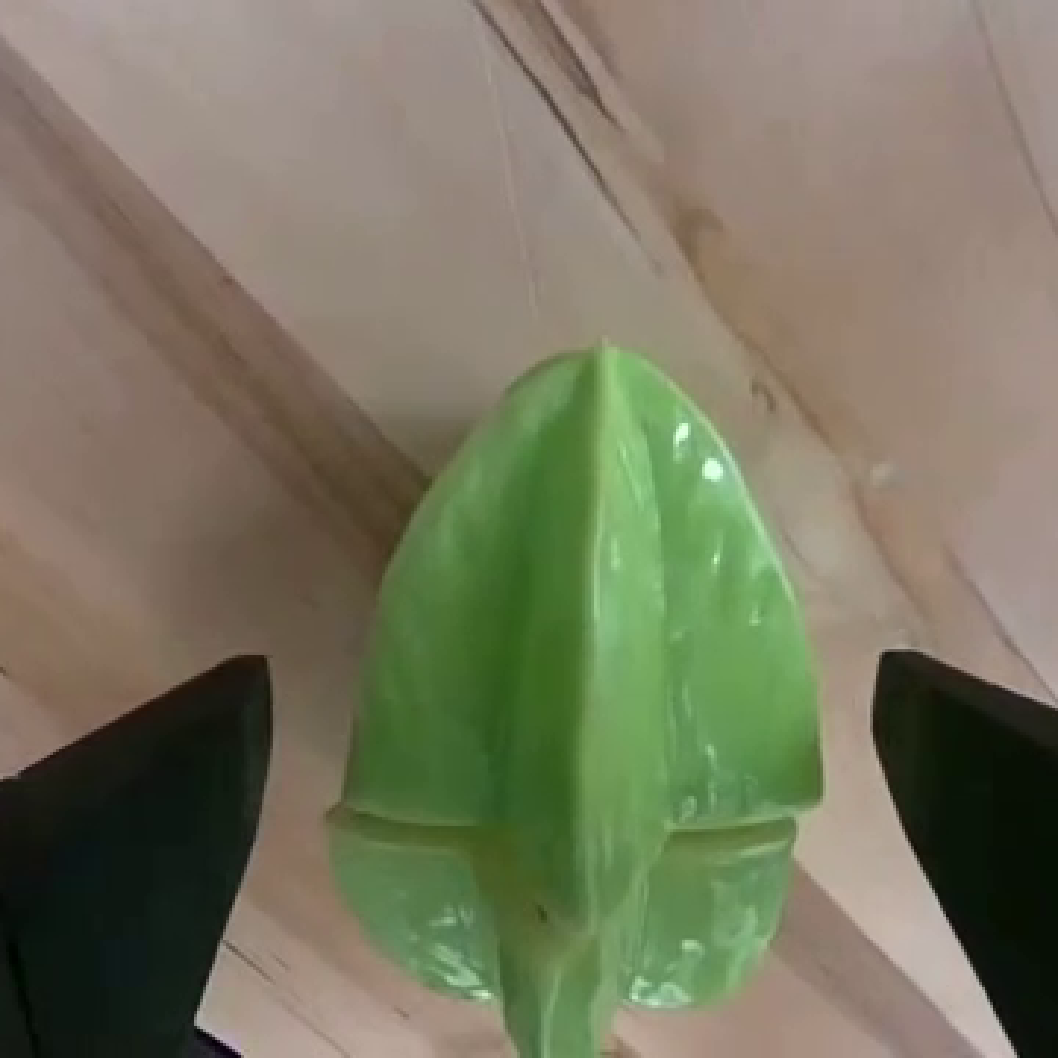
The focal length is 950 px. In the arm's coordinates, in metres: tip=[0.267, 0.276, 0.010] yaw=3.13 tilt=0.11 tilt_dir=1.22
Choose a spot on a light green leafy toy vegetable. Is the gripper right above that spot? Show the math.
Light green leafy toy vegetable: pixel (583, 774)
Spot straight below the gripper: (587, 692)
Error right in the image ≈ -0.002 m
Error up in the image ≈ 0.008 m (as if seen from straight overhead; perspective puts the point's pixel below the landing spot)
Image right, in the arm's axes = (cos(yaw), sin(yaw)) = (cos(3.13), sin(3.13)) = (-1.000, 0.012)
Image up, in the arm's axes = (-sin(yaw), cos(yaw)) = (-0.012, -1.000)
Move = error right · image right + error up · image up = -0.002 · (-1.000, 0.012) + 0.008 · (-0.012, -1.000) = (0.002, -0.008) m
Goal = tip + move = (0.267, 0.276) + (0.002, -0.008) = (0.269, 0.268) m
Length of the move = √(0.002² + (-0.008)²) = 0.008 m
Lined up (within 0.02 m)? 0.008 < 0.02, so yes
